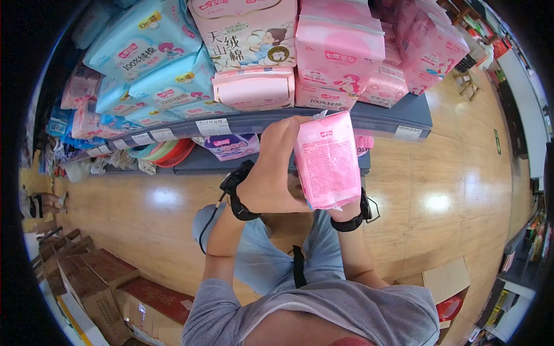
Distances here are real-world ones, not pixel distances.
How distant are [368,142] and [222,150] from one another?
1.636 feet

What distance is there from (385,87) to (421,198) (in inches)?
33.76

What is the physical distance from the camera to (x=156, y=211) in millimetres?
859

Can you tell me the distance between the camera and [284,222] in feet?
2.715

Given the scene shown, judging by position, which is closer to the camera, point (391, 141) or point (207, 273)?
point (207, 273)

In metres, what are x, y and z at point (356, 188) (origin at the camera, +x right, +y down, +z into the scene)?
(0.079, 0.007, 0.198)

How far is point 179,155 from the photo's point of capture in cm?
65.2

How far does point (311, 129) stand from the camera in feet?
0.587

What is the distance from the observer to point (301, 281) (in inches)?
17.14

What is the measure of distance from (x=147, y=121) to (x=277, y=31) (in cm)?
30.0

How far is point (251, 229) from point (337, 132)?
0.393 metres

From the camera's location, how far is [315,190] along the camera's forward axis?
0.647 feet

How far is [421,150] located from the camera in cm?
80.6

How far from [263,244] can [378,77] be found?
0.487 meters

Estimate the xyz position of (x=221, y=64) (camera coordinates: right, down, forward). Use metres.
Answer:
(-0.077, -0.135, 0.160)

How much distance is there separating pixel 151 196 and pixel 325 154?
45.55 inches

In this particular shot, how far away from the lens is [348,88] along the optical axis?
184mm

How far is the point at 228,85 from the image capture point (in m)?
0.176

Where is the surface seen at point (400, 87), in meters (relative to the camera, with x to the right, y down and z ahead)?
(0.181, -0.153, 0.213)
